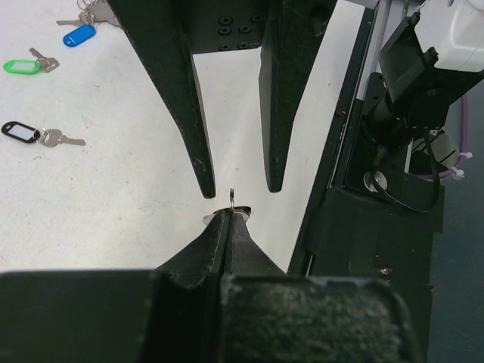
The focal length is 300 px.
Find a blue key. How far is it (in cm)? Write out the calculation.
Pixel: (86, 30)
Edge pixels: (65, 43), (93, 27)
Apparent size = √((93 − 65)² + (43 − 27)²) = 32 px
True size ≈ 4.7 cm
Depth = focal length × true size / apparent size = 300 × 4.7 / 32 = 44.1 cm
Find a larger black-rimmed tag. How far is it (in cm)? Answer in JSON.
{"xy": [26, 134], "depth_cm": 35.8}
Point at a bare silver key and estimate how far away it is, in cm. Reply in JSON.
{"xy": [49, 64], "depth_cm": 40.4}
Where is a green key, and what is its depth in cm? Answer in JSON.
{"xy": [16, 66], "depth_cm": 39.7}
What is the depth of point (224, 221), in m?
0.12
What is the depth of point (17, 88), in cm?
38.7
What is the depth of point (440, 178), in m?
0.38
